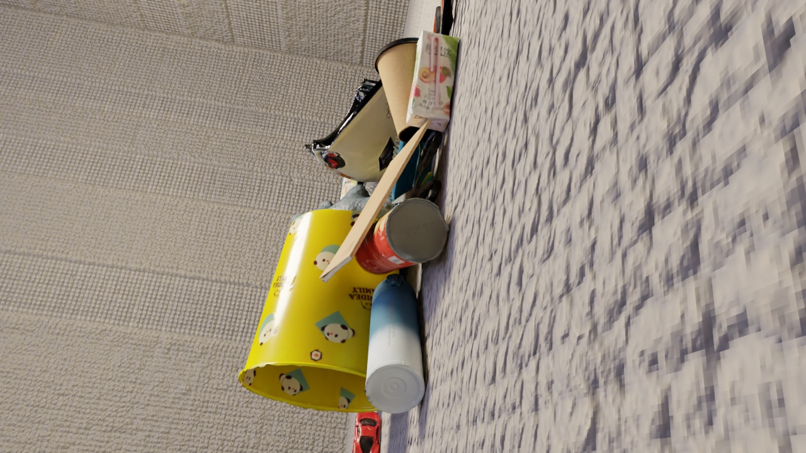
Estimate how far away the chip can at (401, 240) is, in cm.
69.9
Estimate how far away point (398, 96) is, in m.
0.770
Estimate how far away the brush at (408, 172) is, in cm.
87.2
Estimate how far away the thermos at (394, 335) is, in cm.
70.6
